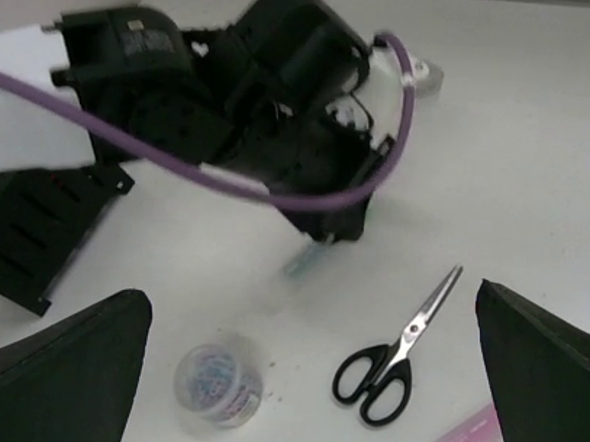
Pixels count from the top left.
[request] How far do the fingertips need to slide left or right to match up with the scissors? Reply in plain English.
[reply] From here, 53 mm to the right.
